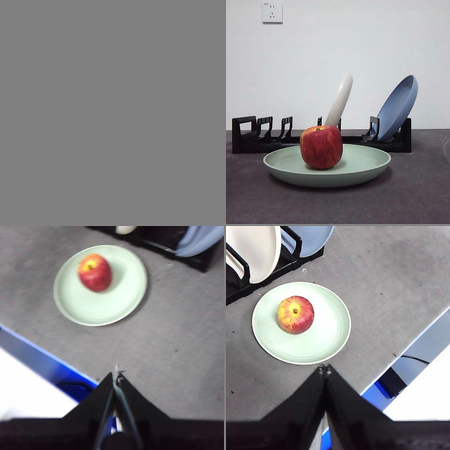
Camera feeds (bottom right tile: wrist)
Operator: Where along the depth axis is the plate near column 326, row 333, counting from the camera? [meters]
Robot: 0.521 meters
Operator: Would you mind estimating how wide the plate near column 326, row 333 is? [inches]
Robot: 7.9 inches
